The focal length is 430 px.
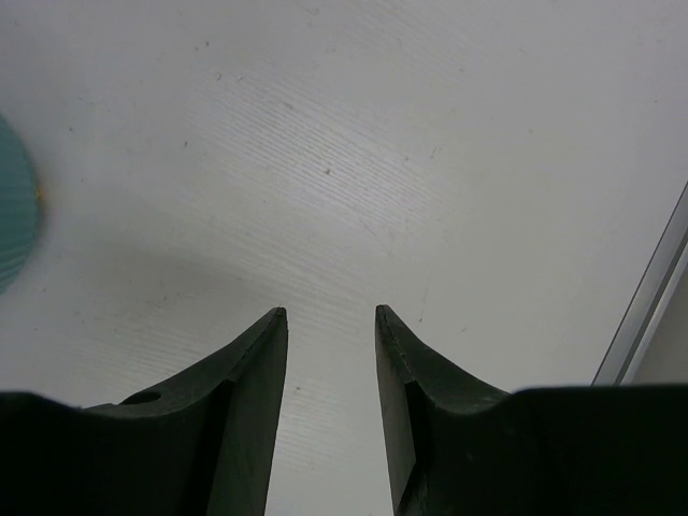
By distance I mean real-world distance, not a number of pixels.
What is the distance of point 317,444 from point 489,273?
17.7 cm

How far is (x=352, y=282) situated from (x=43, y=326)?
187 mm

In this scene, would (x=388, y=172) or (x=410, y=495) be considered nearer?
(x=410, y=495)

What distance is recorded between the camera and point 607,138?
32.7 centimetres

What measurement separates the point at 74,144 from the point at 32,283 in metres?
0.082

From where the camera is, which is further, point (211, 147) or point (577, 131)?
point (577, 131)

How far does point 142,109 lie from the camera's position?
24.0cm

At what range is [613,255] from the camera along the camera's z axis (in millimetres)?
346

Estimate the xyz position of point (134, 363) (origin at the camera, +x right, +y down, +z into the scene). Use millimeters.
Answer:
(-130, 63, 260)

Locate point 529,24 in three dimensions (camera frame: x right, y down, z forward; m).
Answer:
(0.129, -0.167, 0.296)

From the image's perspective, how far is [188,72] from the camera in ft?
0.800

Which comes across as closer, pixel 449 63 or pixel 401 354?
pixel 401 354

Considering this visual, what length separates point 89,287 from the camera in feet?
0.811

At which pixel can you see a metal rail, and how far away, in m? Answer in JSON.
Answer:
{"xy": [645, 312], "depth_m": 0.377}

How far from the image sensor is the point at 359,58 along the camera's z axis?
0.880ft

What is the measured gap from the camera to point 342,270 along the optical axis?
287mm

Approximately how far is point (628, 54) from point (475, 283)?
212 mm

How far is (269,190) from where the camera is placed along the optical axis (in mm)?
266
